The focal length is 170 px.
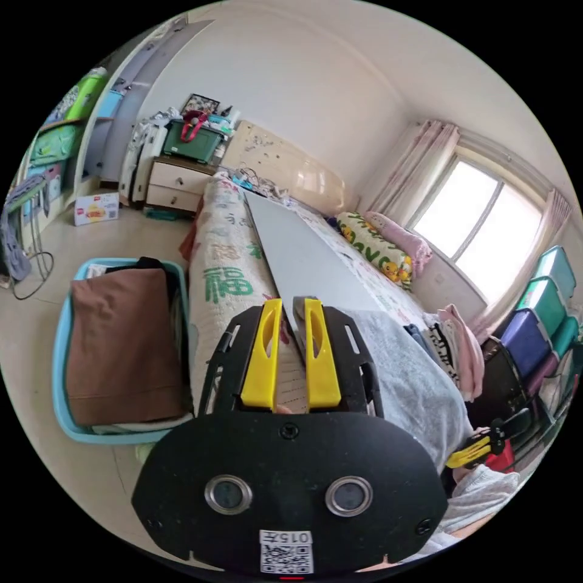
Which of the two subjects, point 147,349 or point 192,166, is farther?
point 192,166

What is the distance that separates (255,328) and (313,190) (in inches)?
96.19

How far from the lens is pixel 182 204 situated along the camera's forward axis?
3.790ft

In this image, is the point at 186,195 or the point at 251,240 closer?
the point at 251,240

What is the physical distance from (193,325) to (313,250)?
591mm

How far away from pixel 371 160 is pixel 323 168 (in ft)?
3.016

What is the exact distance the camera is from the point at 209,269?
1.130 ft

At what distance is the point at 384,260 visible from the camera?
142.4cm

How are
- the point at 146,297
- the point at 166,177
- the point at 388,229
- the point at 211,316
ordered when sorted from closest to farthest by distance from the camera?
1. the point at 211,316
2. the point at 146,297
3. the point at 166,177
4. the point at 388,229

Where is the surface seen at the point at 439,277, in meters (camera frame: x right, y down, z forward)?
(1.659, -0.221, 1.499)

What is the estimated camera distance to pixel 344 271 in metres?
0.728

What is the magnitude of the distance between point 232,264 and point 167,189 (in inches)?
53.48

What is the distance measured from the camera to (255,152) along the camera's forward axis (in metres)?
1.446

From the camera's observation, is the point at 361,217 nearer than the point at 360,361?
No

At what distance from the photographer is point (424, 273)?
1.648 metres

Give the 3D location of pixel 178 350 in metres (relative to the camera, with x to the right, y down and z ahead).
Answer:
(-0.304, 0.140, 0.379)

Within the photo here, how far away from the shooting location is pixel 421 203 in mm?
1752

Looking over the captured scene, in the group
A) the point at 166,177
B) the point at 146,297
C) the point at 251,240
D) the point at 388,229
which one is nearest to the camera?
the point at 146,297

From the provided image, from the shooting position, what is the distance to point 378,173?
80.74 inches

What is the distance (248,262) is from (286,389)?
32.9cm

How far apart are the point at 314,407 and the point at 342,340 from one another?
0.039 metres

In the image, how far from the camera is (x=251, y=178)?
1.297 metres

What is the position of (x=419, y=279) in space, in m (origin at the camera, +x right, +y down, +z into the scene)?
(1.501, -0.218, 1.692)
